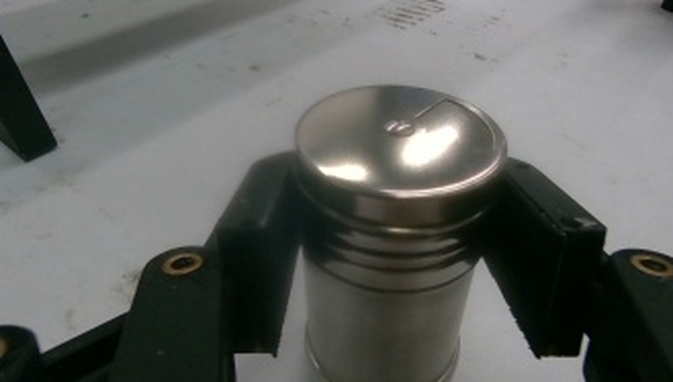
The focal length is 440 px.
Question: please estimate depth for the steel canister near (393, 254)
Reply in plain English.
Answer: I'd say 7.4 centimeters.

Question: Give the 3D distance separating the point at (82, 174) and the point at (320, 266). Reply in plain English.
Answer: ~15.2 centimeters

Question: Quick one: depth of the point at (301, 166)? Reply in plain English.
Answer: Around 7.7 centimeters.

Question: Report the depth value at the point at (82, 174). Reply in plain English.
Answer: Its depth is about 19.1 centimeters.

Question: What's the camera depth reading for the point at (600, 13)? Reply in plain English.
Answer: 35.6 centimeters from the camera.

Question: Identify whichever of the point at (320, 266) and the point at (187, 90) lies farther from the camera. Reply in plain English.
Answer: The point at (187, 90) is the more distant one.

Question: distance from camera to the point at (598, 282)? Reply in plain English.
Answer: 7.0 centimeters.

